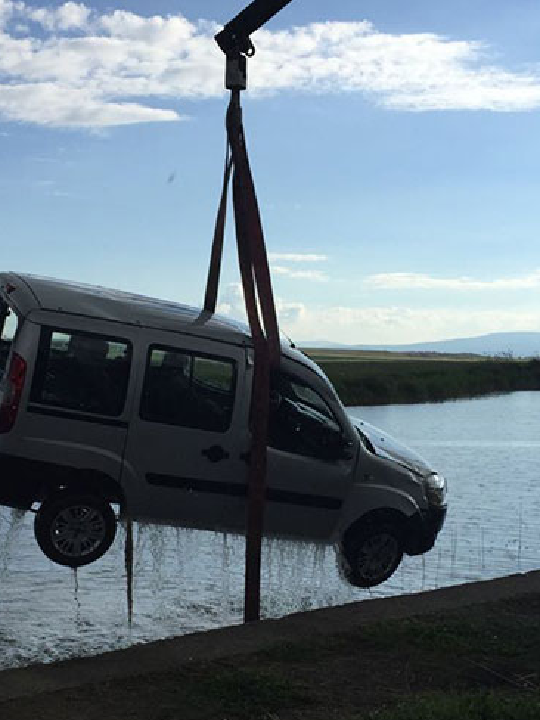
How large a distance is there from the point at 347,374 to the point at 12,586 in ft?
166

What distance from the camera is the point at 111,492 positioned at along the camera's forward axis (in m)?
9.47

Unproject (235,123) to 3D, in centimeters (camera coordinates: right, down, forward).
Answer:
(-28, -188, 960)

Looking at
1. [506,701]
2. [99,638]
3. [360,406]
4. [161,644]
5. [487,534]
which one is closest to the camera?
[506,701]

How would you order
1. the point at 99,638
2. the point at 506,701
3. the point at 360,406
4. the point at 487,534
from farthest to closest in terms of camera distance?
the point at 360,406 → the point at 487,534 → the point at 99,638 → the point at 506,701

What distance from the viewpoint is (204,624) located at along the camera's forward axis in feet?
38.8

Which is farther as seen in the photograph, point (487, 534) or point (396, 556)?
point (487, 534)

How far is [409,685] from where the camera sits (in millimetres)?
7526

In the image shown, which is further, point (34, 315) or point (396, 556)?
point (396, 556)

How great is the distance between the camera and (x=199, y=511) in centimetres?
989

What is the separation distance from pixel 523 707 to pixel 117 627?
5677 millimetres

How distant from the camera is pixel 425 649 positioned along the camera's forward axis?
8.42m

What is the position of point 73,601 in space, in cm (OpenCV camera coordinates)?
(-218, 267, 1279)

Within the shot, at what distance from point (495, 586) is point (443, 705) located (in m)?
4.80

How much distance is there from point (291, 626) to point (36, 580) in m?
5.75

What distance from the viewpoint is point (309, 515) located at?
1045 centimetres

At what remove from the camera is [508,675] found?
7.83m

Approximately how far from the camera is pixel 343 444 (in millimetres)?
10571

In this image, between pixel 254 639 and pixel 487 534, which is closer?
pixel 254 639

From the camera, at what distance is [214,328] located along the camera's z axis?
9.89 metres

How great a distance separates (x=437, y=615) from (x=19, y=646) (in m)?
3.79

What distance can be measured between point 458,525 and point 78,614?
8899 mm

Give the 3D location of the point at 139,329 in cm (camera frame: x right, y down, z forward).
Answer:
(-105, -24, 943)
